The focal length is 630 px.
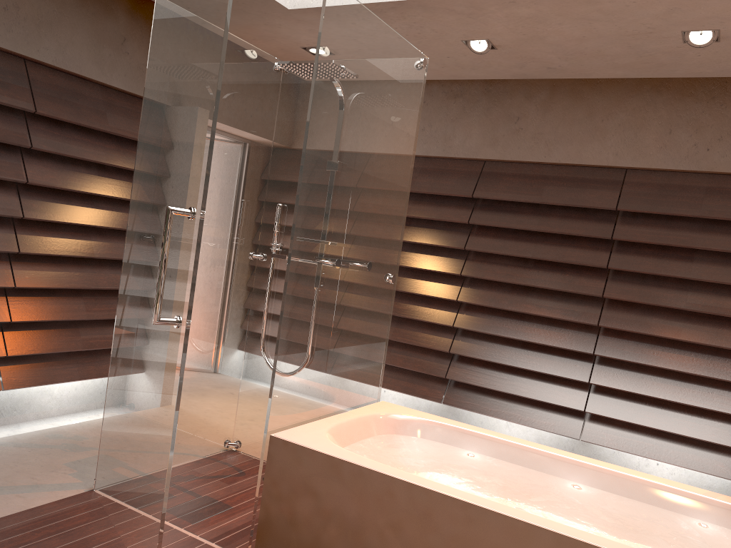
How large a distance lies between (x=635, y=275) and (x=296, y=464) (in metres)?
2.75

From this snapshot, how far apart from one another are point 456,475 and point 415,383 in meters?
2.31

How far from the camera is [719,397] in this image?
3.78 meters

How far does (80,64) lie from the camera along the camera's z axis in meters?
3.65

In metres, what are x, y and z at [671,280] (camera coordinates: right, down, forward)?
(1.92, 0.04, 3.97)

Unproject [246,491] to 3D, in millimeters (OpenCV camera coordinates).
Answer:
(-570, 1046, 3037)

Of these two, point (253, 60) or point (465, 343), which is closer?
point (253, 60)

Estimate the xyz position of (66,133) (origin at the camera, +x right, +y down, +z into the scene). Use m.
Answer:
(-1.71, -0.80, 3.62)

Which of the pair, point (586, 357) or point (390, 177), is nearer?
point (390, 177)

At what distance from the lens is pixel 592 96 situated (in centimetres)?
423

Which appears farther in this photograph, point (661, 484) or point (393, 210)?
point (393, 210)

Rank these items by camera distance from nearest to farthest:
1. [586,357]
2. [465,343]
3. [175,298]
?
1. [175,298]
2. [586,357]
3. [465,343]

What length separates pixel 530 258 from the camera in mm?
4424

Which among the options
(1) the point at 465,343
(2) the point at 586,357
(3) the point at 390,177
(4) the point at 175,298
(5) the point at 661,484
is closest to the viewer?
(4) the point at 175,298

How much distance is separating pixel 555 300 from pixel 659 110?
1.37 meters

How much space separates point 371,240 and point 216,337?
1.08 m

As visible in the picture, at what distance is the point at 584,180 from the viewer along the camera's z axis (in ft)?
14.0

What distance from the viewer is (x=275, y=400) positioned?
2.40 meters

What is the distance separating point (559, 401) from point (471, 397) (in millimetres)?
627

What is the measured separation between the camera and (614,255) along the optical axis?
4.10 m

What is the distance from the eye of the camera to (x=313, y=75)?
232 centimetres

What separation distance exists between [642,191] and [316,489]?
2949 millimetres

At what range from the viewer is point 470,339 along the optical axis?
458 centimetres
